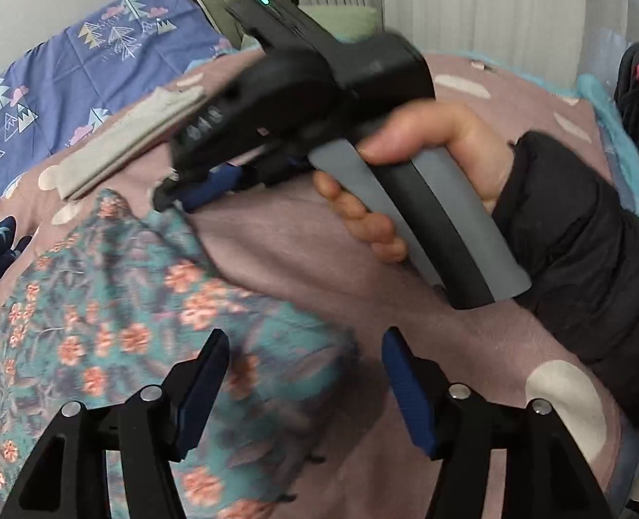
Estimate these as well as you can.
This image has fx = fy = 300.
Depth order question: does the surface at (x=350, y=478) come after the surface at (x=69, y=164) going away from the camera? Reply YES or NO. NO
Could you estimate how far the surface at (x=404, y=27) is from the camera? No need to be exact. About 79 cm
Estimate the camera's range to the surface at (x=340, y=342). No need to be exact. About 11 cm
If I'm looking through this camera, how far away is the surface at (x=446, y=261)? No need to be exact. About 11 cm
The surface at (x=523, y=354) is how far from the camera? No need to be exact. About 12 cm
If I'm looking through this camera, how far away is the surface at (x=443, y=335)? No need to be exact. About 13 cm
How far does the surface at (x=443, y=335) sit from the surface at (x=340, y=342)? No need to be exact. About 5 cm
